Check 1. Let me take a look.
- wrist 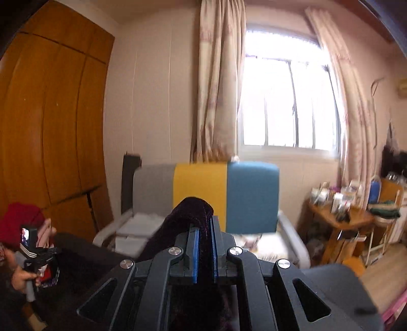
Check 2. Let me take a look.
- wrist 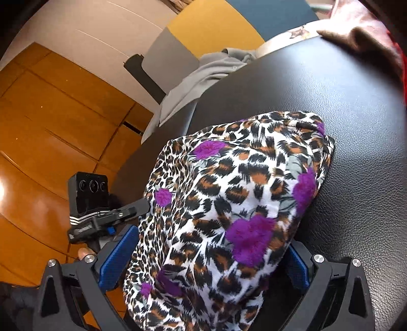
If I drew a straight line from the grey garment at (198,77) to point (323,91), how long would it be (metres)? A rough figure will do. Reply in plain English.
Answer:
The distance of the grey garment at (198,77) from point (323,91) is about 0.7 m.
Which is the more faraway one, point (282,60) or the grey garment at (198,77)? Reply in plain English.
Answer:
Of point (282,60) and the grey garment at (198,77), the more distant from the viewpoint is the grey garment at (198,77).
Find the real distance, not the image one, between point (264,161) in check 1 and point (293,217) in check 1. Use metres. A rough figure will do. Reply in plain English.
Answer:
The distance of point (264,161) in check 1 from point (293,217) in check 1 is about 0.6 m.
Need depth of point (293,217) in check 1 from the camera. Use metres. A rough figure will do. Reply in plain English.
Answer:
As far as I can tell, point (293,217) in check 1 is 1.3 m from the camera.
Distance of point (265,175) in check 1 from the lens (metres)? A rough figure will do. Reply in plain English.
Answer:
In camera coordinates, point (265,175) in check 1 has a depth of 1.0 m.
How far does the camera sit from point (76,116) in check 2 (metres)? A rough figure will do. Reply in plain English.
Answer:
Point (76,116) in check 2 has a depth from the camera of 0.9 m.
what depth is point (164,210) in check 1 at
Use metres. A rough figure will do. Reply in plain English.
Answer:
The camera depth at point (164,210) in check 1 is 1.1 m.
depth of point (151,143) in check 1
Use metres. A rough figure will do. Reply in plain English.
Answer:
The camera is separated from point (151,143) in check 1 by 1.3 m.
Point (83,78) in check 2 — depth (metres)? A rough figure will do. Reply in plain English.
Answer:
Point (83,78) in check 2 lies at roughly 0.9 m from the camera.
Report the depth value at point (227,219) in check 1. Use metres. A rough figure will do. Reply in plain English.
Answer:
Point (227,219) in check 1 has a depth from the camera of 1.1 m.
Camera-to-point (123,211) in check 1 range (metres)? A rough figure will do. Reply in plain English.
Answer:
Along the camera's viewing axis, point (123,211) in check 1 is 1.3 m out.
